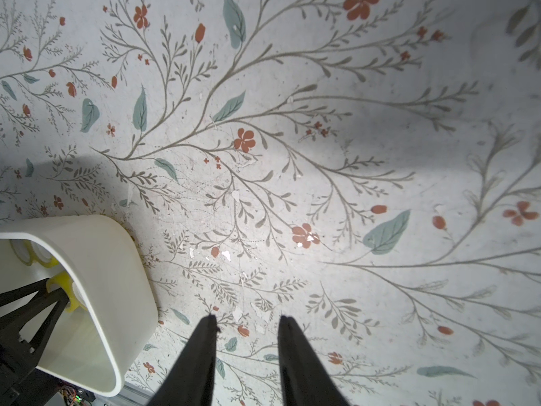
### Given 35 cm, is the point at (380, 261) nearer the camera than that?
Yes

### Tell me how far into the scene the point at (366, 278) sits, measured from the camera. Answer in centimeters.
16.4 cm

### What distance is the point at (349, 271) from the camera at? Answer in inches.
6.6 in

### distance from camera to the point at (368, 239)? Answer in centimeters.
15.5 cm

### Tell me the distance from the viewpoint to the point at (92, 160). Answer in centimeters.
20.4 cm

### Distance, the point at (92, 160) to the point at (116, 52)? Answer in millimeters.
98 mm

